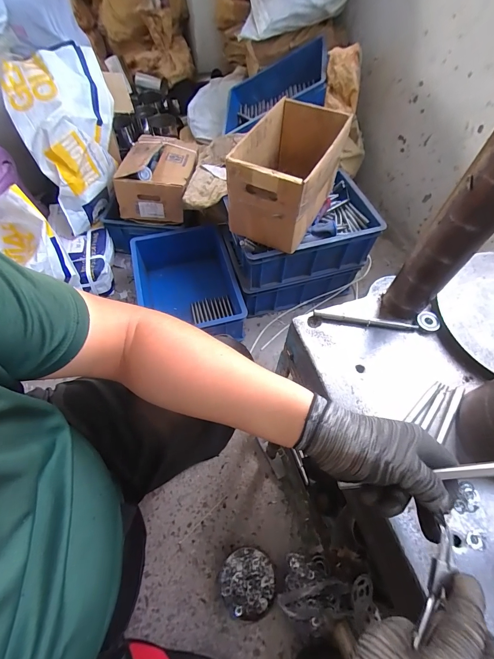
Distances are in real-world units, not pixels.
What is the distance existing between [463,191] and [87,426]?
542 mm

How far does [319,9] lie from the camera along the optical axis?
1.064 m

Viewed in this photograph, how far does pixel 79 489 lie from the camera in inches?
12.52

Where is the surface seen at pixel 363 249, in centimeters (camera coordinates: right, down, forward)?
(33.6, -23.1, 90.6)

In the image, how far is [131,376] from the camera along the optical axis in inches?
14.27

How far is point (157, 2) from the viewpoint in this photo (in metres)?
1.330

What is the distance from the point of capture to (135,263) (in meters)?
1.055

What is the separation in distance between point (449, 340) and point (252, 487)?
1.851 ft

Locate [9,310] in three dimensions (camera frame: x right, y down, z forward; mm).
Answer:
(-191, -15, 244)

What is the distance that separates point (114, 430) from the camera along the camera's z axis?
0.413m

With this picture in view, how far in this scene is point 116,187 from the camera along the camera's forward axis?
0.960 m

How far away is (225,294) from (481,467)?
2.907 feet

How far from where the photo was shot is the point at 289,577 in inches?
25.92

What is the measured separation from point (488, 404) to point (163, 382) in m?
0.391

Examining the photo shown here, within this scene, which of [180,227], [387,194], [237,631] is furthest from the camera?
[387,194]

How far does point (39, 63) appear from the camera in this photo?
85.3 centimetres

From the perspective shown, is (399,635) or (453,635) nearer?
(453,635)

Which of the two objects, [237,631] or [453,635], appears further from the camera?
[237,631]

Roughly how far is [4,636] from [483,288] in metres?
0.704

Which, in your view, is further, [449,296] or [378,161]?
[378,161]

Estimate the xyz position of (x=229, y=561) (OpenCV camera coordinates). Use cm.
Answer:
(-4.0, 52.6, 69.5)

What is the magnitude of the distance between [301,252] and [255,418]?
0.596 meters

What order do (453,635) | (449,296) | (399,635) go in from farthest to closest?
(449,296), (399,635), (453,635)
